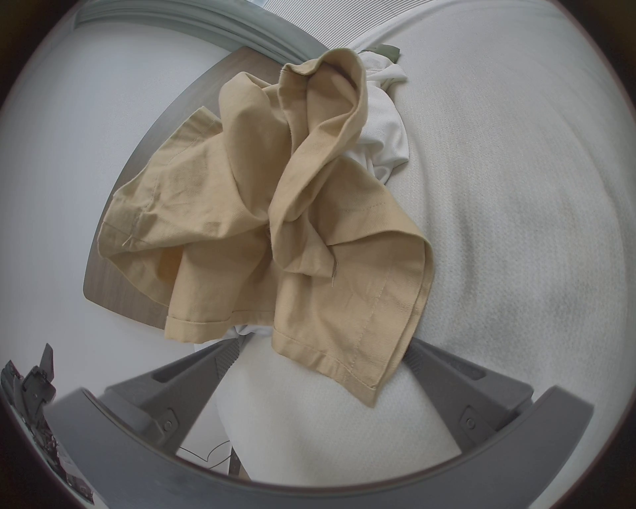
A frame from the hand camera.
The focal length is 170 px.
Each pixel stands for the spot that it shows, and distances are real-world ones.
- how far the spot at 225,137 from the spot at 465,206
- about 12.6 cm
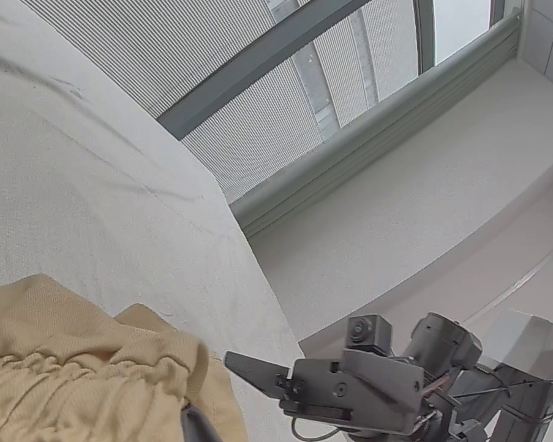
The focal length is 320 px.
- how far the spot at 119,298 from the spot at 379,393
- about 29.6 cm
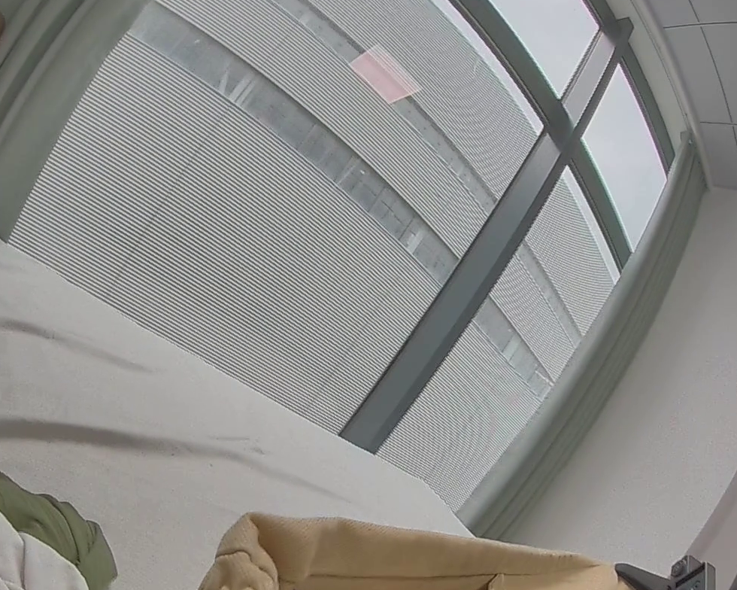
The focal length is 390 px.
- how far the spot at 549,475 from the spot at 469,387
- about 75.8 cm
